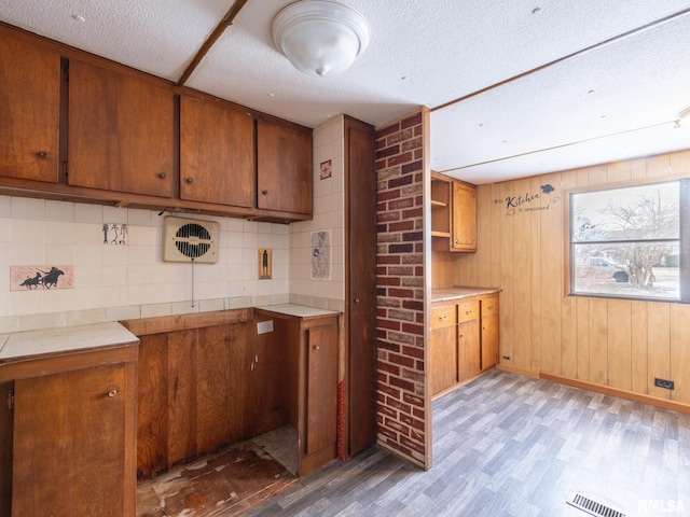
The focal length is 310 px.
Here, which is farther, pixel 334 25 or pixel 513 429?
pixel 513 429

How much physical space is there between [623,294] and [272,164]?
3.55m

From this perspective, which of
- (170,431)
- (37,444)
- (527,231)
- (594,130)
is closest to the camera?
(37,444)

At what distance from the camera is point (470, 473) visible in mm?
1975

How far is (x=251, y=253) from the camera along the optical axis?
93.3 inches

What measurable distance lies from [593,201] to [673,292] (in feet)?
3.50

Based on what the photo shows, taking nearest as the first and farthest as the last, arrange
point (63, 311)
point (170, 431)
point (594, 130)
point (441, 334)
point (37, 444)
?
point (37, 444) → point (63, 311) → point (170, 431) → point (594, 130) → point (441, 334)

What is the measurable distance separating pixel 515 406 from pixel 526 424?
0.32 metres

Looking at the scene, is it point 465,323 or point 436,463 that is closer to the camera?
point 436,463

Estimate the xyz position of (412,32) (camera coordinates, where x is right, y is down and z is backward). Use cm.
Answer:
(29, -98, -136)

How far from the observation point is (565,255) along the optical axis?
3385 mm

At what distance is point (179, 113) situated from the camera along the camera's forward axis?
1786 millimetres

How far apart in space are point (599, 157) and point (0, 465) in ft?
14.8

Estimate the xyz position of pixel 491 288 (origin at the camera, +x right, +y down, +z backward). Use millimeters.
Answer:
(1834, 372, -3941)

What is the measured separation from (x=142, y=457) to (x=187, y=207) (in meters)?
1.50

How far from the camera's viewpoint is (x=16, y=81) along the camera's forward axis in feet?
4.39

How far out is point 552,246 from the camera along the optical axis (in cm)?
347

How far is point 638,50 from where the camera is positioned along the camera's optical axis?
1482 millimetres

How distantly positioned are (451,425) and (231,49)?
294 cm

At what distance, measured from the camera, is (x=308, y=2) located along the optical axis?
119 centimetres

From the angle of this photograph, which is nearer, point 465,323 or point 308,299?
point 308,299

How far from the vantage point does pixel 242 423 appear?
2287 millimetres

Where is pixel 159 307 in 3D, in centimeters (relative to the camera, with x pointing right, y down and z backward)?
(-115, 30, -194)
